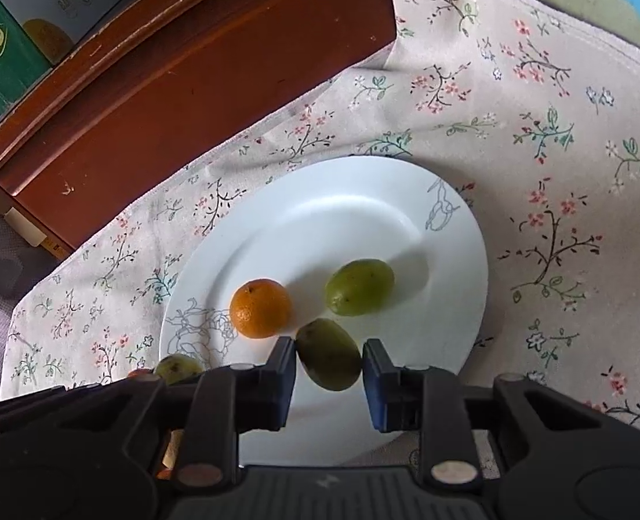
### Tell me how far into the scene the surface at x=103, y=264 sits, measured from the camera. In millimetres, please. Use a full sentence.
The distance from the camera to the surface at x=103, y=264 is 389 millimetres.

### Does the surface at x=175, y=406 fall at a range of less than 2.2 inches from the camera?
No

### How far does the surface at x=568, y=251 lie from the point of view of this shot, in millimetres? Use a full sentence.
Along the camera's viewing axis, the surface at x=568, y=251 is 197 millimetres out.

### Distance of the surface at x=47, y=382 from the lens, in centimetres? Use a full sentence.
From the viewpoint of this photo, the surface at x=47, y=382 is 34 centimetres away.

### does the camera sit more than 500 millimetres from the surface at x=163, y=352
No

